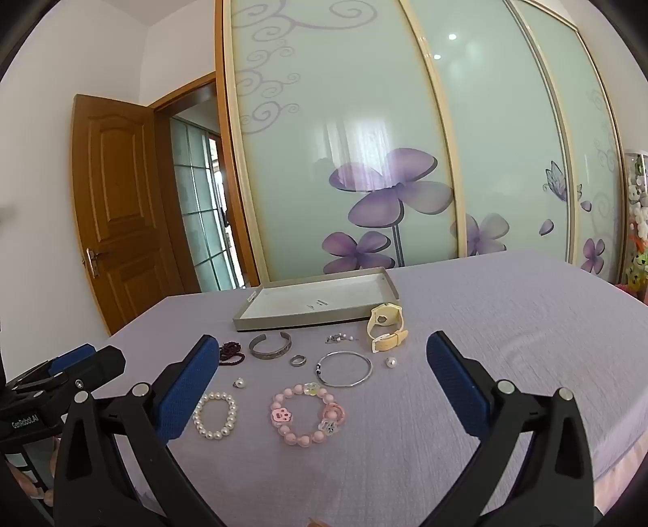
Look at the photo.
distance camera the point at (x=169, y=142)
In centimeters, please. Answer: 165.5cm.
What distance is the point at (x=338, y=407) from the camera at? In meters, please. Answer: 0.220m.
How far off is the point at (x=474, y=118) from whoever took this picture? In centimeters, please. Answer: 77.9cm.
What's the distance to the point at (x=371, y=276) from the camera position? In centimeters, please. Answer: 57.3cm.
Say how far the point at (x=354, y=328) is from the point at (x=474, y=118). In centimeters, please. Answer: 100.5cm.
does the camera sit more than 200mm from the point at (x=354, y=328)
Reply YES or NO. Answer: YES.
